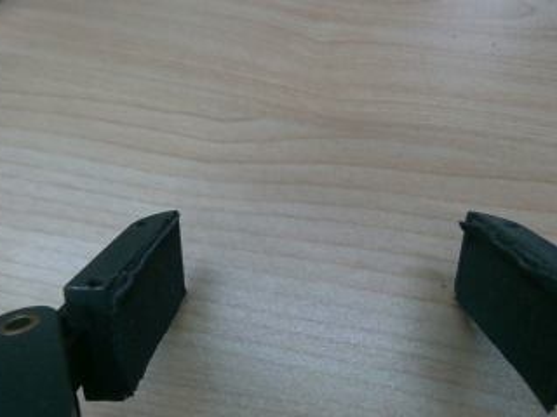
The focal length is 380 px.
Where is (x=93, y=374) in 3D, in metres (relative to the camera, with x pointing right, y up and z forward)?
(-0.030, -0.027, 0.062)

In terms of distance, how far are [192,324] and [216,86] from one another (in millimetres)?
91

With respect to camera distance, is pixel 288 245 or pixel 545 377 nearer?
pixel 545 377

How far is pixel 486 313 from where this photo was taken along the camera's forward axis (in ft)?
0.260

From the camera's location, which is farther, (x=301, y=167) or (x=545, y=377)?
(x=301, y=167)

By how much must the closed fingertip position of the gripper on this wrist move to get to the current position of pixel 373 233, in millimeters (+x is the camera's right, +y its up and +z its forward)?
(18, -1, 5)

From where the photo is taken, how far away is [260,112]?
14.2 centimetres

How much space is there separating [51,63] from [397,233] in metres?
0.151

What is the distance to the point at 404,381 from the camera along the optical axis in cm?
9.7

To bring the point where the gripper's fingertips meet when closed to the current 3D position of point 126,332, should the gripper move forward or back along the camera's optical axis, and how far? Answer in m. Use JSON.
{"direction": "back", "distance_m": 0.049}

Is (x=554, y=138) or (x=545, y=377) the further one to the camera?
(x=554, y=138)

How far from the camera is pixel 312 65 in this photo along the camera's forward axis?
0.500 ft

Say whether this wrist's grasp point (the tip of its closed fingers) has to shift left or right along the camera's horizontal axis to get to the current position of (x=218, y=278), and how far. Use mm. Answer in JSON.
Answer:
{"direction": "left", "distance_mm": 29}

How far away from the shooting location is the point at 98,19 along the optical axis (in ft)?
0.552

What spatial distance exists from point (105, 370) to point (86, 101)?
116mm

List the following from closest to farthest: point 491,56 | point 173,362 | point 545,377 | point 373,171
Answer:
point 545,377, point 173,362, point 373,171, point 491,56

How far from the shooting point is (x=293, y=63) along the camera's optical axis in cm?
15.3

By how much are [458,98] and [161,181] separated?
11.5 cm

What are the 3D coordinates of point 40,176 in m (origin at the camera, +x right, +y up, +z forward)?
(-0.081, 0.011, 0.130)

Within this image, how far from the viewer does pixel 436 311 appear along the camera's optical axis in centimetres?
10.5

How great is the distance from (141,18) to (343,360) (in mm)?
162

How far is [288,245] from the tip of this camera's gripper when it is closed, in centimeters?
1.0

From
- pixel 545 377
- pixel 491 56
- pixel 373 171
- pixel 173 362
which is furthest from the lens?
pixel 491 56

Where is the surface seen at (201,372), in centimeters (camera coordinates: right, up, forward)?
(-2.0, -4.3, 9.9)

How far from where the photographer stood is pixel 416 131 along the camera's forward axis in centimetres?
13.6

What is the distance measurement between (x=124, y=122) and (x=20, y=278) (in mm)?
62

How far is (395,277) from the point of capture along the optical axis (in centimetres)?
11.0
